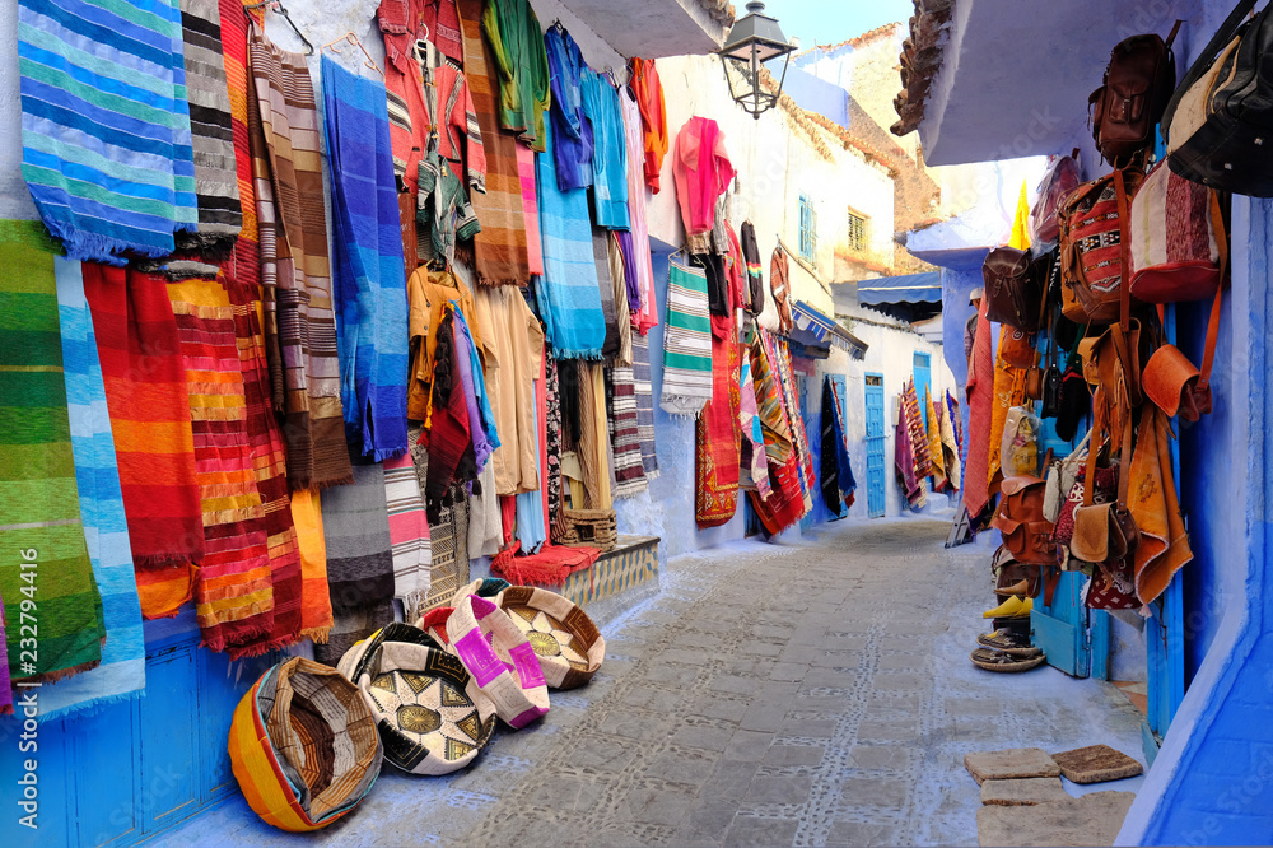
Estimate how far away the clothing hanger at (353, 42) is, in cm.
345.0
